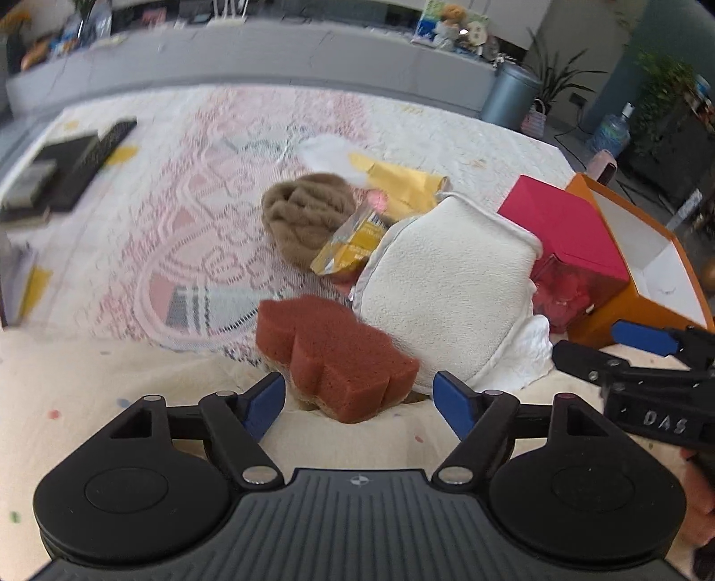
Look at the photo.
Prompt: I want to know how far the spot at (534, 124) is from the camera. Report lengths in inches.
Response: 66.3 inches.

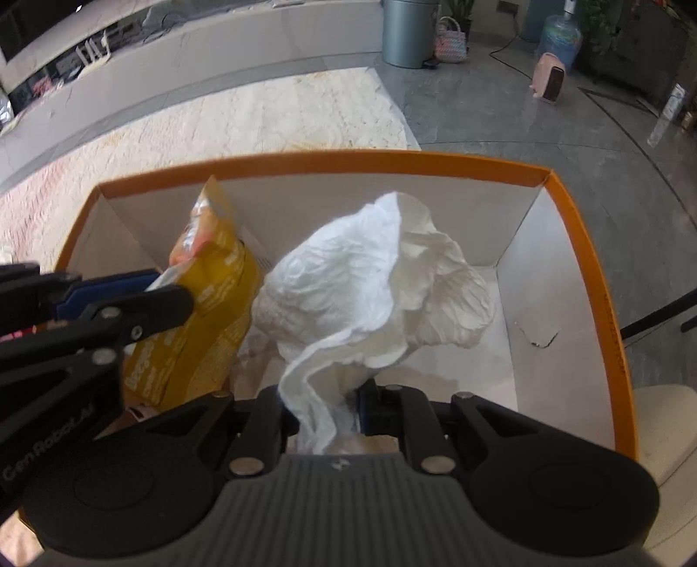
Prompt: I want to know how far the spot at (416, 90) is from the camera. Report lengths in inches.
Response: 46.4 inches.

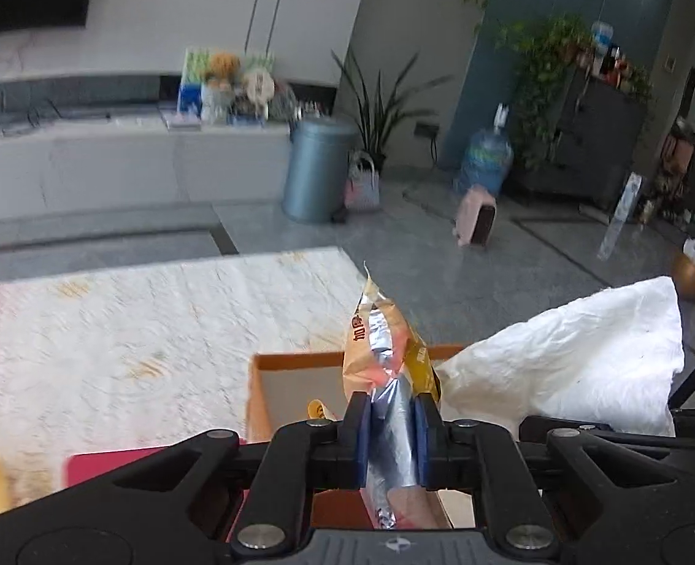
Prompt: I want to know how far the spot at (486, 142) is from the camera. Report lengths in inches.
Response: 100.7 inches.

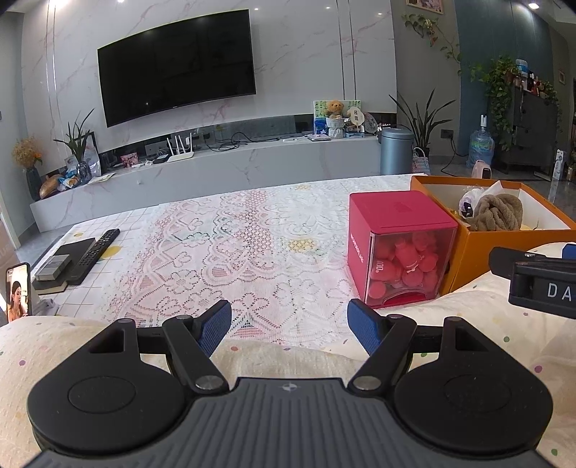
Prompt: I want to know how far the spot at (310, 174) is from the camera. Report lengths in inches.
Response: 78.7 inches.

